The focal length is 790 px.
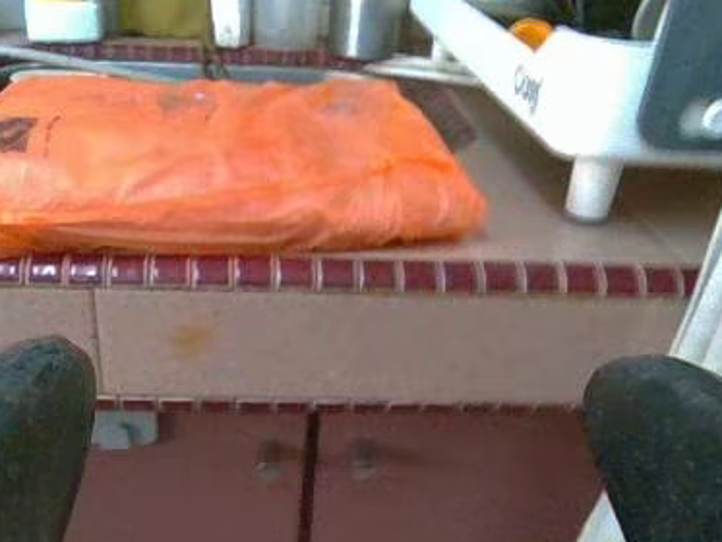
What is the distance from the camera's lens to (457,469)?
48.7cm

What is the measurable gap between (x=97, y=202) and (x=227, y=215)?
0.189 ft

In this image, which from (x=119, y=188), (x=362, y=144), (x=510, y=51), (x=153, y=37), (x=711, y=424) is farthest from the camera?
(x=153, y=37)

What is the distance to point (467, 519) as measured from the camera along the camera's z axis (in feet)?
1.671

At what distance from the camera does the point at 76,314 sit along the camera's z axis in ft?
1.133

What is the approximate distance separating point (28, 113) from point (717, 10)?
312mm

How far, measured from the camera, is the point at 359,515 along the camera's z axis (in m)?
0.498

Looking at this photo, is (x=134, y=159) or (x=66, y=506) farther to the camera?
(x=134, y=159)

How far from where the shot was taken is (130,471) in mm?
457

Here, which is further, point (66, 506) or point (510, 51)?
point (510, 51)

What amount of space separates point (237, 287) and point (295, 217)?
41 millimetres

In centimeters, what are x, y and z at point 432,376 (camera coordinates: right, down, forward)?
(3.4, 5.2, 38.5)

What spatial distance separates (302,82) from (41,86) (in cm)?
36.1

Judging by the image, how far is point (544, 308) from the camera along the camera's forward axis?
375 millimetres

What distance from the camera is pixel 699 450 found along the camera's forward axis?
8.0cm

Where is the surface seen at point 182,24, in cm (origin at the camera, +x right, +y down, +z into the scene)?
(-18.6, -25.4, 80.4)

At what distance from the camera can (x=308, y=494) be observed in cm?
48.5

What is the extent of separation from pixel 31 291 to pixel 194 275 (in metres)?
0.074

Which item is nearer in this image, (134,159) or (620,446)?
(620,446)

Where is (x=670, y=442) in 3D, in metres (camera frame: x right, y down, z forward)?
(0.033, 0.018, 0.086)

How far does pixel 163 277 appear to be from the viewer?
1.134 feet

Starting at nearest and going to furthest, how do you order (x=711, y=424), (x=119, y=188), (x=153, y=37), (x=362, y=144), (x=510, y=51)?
(x=711, y=424) < (x=119, y=188) < (x=362, y=144) < (x=510, y=51) < (x=153, y=37)

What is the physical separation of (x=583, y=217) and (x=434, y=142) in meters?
0.091
